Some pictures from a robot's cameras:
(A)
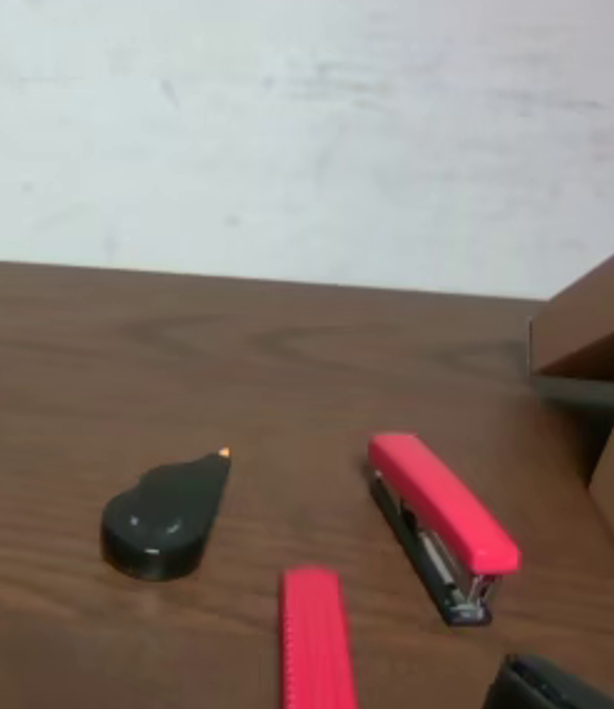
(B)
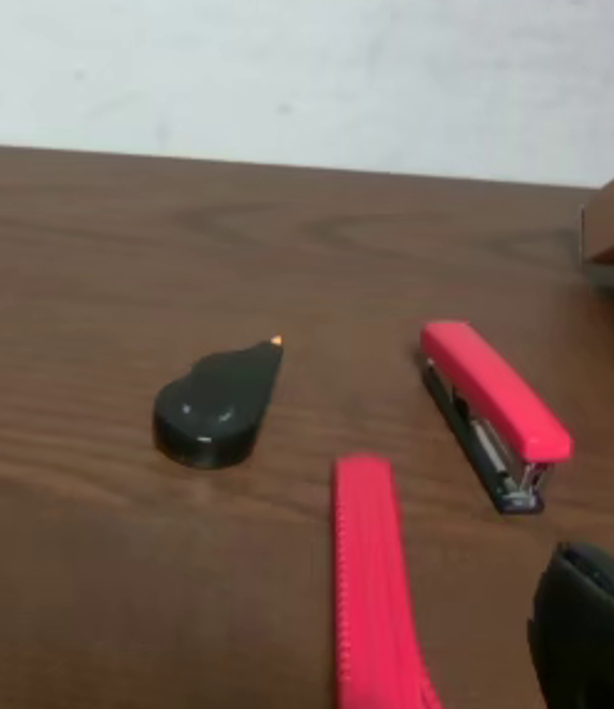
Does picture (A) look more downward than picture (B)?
No.

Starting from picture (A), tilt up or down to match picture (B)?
Down.

